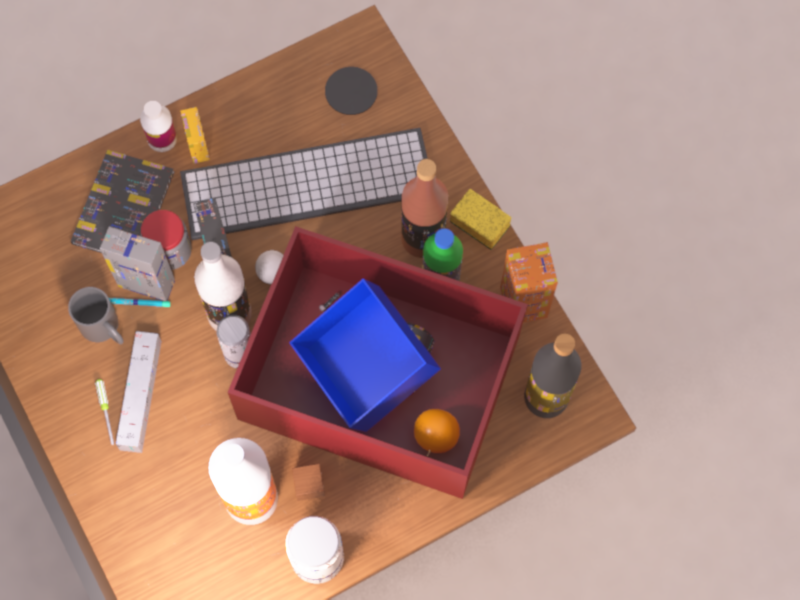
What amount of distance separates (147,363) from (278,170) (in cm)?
42.0

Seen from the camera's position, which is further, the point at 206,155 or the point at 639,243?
the point at 639,243

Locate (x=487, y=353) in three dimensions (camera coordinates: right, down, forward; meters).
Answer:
(0.149, 0.091, 2.668)

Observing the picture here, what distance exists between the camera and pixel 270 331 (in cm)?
261.4

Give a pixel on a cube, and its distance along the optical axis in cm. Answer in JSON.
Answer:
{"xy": [308, 482], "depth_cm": 254.9}

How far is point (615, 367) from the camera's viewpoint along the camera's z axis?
3.46 m

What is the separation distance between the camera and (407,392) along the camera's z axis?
252.7 cm

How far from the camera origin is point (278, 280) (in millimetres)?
2533

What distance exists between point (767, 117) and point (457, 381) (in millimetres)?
1383

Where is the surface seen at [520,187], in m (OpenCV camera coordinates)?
(0.277, -0.258, 3.598)

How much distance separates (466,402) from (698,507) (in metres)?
0.93

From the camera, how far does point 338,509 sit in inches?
101.64

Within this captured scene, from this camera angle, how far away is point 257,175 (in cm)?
275.8

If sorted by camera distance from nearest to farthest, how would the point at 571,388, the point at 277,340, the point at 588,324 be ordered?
the point at 571,388 < the point at 277,340 < the point at 588,324

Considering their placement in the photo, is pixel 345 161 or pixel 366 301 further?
pixel 345 161

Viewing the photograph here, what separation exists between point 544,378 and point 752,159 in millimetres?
1386

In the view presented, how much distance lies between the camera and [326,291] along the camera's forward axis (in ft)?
8.87

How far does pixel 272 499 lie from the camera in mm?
2514
